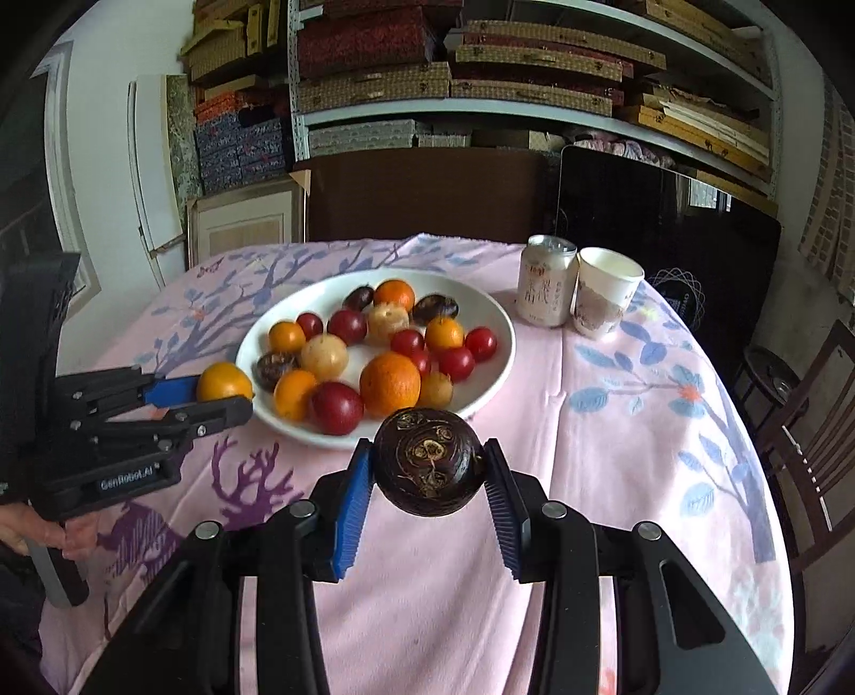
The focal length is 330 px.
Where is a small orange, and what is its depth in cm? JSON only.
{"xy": [393, 290], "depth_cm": 33.5}
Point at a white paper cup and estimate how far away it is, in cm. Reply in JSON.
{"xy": [609, 278], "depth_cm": 27.6}
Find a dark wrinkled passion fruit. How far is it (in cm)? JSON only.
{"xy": [428, 466], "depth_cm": 10.5}
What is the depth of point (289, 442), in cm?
24.0
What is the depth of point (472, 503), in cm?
20.2
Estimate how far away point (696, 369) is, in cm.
26.6
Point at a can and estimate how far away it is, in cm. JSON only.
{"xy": [548, 264], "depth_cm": 30.7}
